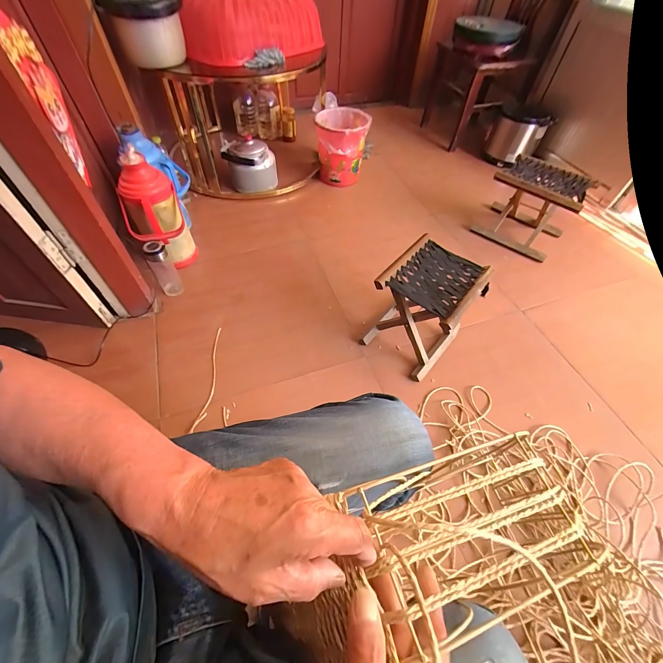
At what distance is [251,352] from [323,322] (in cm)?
25.1

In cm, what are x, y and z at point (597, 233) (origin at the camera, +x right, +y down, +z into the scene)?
(114.4, -42.2, 136.1)

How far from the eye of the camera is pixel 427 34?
190.6 centimetres

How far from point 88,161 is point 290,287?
75.0cm

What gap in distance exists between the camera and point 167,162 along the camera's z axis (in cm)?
106.8

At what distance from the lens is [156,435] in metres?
0.269

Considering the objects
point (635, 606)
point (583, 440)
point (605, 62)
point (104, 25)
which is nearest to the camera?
point (635, 606)

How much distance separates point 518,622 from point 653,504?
1.490 ft

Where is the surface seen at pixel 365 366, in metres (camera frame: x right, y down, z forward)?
(0.104, 0.106, 0.955)

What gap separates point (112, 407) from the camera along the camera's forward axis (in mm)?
280

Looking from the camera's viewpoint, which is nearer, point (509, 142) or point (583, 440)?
point (583, 440)

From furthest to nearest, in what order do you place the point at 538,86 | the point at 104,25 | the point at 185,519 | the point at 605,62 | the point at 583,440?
the point at 538,86 → the point at 605,62 → the point at 104,25 → the point at 583,440 → the point at 185,519

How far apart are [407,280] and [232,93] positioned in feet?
4.808

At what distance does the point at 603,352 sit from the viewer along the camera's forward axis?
1023mm

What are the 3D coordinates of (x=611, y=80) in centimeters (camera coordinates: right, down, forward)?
(123.9, -110.9, 140.2)

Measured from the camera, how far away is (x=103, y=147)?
1076mm

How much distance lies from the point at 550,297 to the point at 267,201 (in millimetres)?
1199

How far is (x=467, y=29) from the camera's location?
139.8 cm

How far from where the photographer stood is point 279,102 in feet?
5.504

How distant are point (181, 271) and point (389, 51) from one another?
2.249 metres

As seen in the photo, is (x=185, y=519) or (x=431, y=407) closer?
(x=185, y=519)

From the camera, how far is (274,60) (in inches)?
46.67

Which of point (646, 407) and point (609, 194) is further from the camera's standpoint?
point (609, 194)
